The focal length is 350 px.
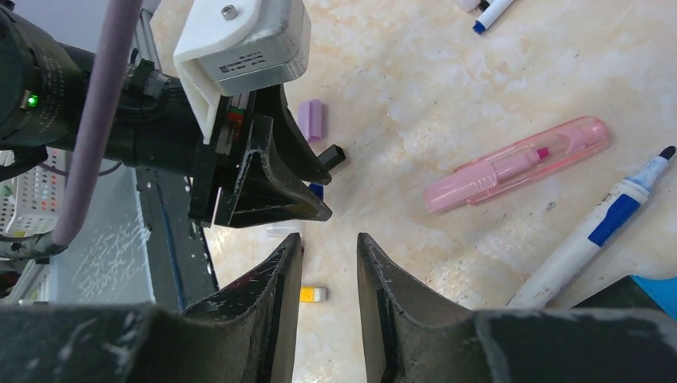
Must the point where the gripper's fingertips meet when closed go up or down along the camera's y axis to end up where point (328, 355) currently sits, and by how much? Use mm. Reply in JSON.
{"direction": "down", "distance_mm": 109}

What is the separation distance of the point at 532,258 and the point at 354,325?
0.136 meters

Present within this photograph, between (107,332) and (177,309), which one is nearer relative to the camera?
(107,332)

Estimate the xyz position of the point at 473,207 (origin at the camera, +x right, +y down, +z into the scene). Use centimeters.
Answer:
(8.9, 0.9, 22.9)

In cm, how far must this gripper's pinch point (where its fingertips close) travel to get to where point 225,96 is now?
8.3

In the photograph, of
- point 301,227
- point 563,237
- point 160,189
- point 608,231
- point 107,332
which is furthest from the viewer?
point 160,189

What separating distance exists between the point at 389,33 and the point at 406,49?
28mm

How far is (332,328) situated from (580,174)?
20.5 cm

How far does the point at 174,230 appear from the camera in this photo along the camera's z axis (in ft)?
1.500

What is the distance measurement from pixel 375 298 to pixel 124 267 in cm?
56.0

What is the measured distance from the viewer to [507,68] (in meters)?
0.232

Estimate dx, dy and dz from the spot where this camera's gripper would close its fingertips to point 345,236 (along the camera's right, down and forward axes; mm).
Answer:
(9, 15, 139)

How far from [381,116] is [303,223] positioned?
11.8 centimetres

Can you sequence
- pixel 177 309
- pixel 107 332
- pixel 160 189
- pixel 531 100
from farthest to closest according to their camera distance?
pixel 160 189 → pixel 177 309 → pixel 531 100 → pixel 107 332

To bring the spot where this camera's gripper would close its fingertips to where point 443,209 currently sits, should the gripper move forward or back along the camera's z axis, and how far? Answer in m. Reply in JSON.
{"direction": "forward", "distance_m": 0.085}

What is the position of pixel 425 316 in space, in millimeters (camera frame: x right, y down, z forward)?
(17, 24, 68)

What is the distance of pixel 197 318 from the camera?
0.207 ft

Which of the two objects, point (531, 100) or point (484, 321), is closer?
point (484, 321)

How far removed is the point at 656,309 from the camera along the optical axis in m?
0.155

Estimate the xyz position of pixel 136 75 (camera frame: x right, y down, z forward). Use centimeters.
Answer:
(-10.9, -6.4, 18.3)

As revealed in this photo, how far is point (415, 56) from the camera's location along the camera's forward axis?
0.917ft

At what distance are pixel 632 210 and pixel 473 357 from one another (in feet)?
0.615

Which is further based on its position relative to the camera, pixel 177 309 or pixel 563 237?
pixel 177 309

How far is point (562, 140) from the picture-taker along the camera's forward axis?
194 mm

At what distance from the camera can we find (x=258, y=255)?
35.1 cm

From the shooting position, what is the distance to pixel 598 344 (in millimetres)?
33

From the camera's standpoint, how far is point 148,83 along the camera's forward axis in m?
0.184
